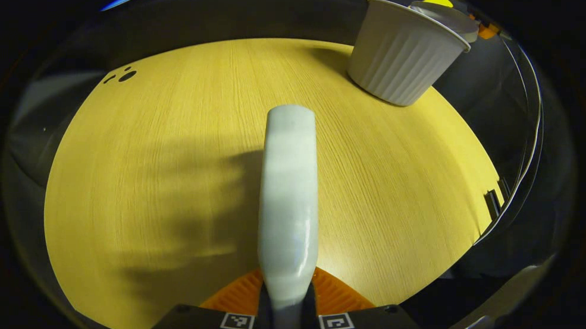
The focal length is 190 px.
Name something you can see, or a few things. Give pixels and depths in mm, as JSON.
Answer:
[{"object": "white ribbed garbage bin", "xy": [400, 59], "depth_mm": 234}, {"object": "small broom", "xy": [288, 201], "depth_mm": 104}, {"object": "yellow wooden table", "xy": [154, 159], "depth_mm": 188}]

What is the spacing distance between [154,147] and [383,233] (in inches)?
11.46

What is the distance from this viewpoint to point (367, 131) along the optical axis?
0.263 meters

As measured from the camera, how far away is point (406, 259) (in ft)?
0.562

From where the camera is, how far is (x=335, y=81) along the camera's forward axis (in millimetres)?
323

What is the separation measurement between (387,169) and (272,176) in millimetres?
180

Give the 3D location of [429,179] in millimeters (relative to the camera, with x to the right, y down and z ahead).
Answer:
(201, 18, 239)

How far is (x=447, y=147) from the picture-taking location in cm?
29.3

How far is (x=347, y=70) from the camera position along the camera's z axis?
1.125 ft

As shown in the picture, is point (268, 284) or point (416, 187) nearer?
point (268, 284)

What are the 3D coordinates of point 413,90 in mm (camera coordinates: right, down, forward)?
(211, -156, 278)

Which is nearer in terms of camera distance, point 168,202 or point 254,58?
point 168,202

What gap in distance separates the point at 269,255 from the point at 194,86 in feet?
0.993

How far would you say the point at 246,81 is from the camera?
0.932 ft

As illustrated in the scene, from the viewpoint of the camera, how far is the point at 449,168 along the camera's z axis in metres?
0.264

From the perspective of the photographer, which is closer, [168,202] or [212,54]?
[168,202]

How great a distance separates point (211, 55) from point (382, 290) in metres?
0.527

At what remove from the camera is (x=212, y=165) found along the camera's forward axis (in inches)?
7.71
